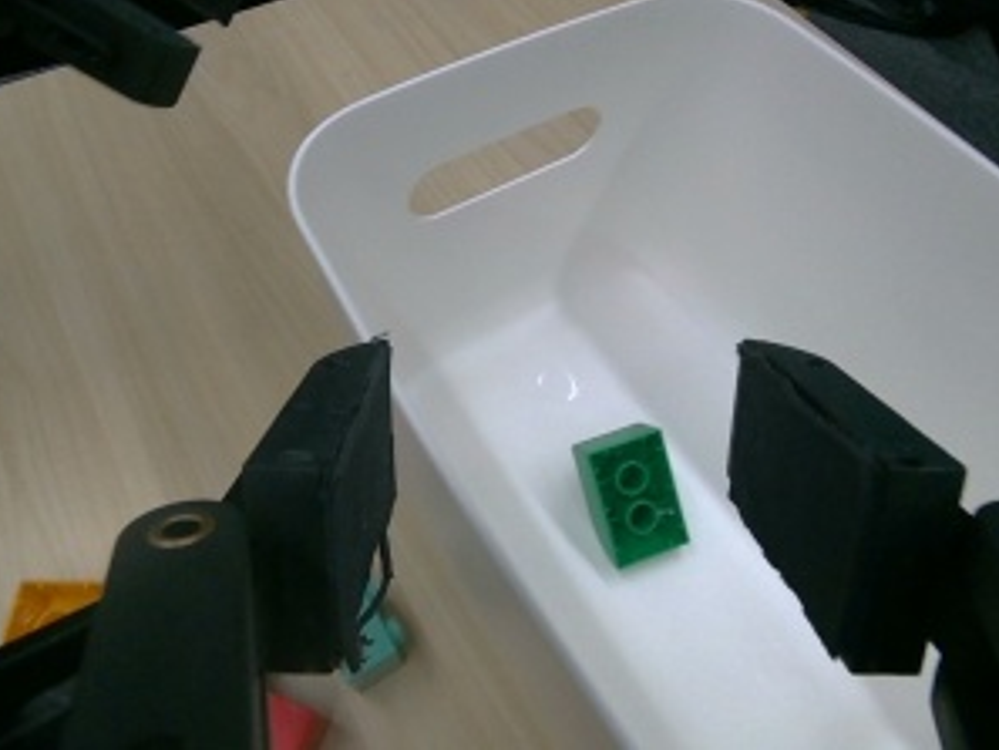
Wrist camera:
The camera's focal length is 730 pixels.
**Next: overall length of the green brick at (x=623, y=462).
[1] 35 mm [2] 51 mm [3] 16 mm [4] 24 mm**
2

**For my lab report, what is the width of the green brick at (x=623, y=462)?
[1] 33 mm [2] 15 mm [3] 3 mm [4] 7 mm**
1

**dist the white bin at (x=771, y=210) to the green brick at (x=623, y=462)?
[1] 115 mm [2] 61 mm**
1

**From where this photo was taken, how far away is the green brick at (x=623, y=462)?
[1] 137 mm [2] 278 mm**
2

